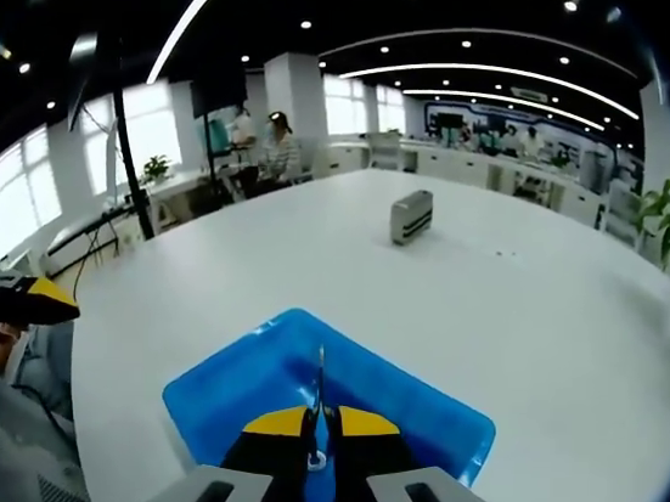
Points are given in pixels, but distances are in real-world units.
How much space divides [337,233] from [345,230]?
0.076 ft

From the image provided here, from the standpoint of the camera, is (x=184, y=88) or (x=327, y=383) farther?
(x=184, y=88)

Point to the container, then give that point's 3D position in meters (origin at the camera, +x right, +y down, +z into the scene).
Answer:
(426, 428), at (0.058, 0.105, 0.121)

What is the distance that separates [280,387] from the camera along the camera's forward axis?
178 mm

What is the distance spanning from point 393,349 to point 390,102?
22.623ft

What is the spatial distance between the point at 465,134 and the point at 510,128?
1138 millimetres

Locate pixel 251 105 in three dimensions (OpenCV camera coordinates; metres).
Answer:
(-1.417, -2.647, 3.868)

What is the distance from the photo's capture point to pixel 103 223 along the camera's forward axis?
18.03 inches

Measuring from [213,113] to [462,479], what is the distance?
6.722ft

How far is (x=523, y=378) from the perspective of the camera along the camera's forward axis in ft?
0.536

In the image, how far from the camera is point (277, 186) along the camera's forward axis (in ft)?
7.220

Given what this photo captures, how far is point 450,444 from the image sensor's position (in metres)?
0.108

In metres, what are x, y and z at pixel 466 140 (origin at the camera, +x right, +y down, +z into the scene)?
(2.890, -2.518, 4.775)

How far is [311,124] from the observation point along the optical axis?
12.295 feet

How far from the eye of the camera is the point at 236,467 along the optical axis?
0.151ft

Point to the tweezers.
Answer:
(319, 379)

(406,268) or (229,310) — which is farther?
(406,268)

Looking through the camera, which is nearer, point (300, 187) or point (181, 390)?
point (181, 390)

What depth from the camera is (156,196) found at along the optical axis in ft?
5.223
